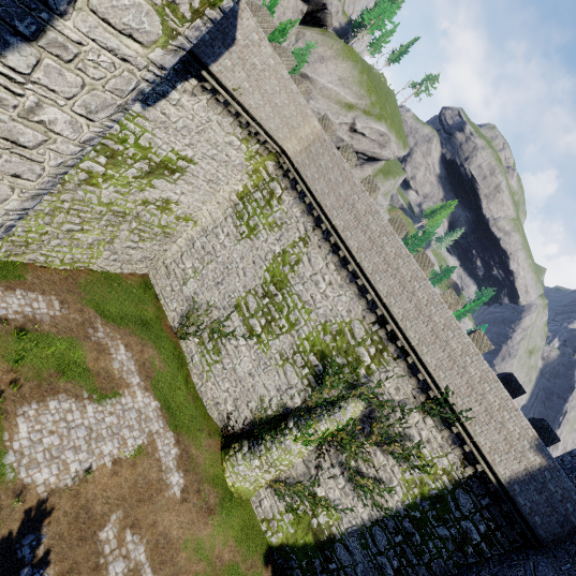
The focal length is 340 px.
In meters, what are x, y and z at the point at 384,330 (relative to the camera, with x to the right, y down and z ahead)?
(5.41, 2.38, 18.74)

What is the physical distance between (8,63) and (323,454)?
791 inches

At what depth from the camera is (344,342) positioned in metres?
19.7

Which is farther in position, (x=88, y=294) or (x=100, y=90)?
(x=88, y=294)

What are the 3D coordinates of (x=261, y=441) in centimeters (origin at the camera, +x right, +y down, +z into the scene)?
(-152, 910, 2053)

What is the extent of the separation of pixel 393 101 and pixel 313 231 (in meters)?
57.8

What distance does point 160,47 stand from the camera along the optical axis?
5083 millimetres

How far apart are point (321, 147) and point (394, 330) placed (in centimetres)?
1160

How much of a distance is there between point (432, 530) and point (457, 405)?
670 centimetres

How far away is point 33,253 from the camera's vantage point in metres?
18.1

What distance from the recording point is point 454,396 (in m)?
16.8

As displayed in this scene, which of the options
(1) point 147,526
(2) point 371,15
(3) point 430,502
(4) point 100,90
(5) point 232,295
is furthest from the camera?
(2) point 371,15

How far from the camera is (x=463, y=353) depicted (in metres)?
16.8

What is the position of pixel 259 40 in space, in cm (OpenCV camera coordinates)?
(-115, -1026, 1431)

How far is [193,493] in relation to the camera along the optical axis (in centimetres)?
1842

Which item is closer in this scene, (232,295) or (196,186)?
(196,186)

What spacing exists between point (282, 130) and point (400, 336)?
13.4 m

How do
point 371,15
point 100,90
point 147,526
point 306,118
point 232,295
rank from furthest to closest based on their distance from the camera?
point 371,15, point 232,295, point 306,118, point 147,526, point 100,90

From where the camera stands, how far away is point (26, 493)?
13098 mm

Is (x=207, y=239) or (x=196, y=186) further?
(x=207, y=239)

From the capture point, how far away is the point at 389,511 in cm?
1799

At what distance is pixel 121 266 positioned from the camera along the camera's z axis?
2279 cm

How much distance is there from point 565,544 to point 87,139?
22.6 meters
